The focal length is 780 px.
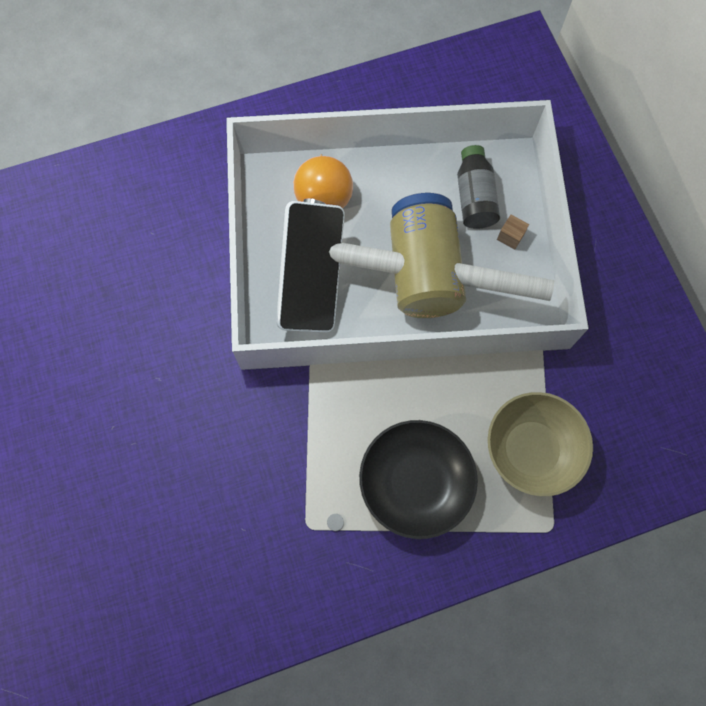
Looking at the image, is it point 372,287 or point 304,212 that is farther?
point 372,287

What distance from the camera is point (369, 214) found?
0.996 m

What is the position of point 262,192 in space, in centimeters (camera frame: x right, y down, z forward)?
(-11.7, -20.7, 100.4)

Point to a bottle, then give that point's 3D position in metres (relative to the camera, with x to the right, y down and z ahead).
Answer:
(477, 189), at (0.153, -0.201, 0.956)

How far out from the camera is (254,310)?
0.956 m

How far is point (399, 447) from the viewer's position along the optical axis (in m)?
0.902

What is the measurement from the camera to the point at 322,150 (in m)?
1.023

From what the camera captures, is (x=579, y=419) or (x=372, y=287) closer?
(x=579, y=419)

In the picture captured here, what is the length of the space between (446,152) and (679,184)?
305mm

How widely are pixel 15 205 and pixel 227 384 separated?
0.369 m

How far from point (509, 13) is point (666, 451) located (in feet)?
4.623

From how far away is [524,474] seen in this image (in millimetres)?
895

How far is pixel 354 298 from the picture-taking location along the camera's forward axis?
37.86 inches

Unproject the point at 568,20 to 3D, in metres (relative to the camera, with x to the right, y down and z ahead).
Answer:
(0.318, -0.491, 1.148)

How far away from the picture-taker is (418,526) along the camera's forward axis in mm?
869

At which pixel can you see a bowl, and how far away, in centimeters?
(418, 479), 89.4 centimeters

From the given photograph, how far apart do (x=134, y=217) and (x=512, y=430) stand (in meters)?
0.543

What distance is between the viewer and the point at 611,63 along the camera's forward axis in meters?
1.076
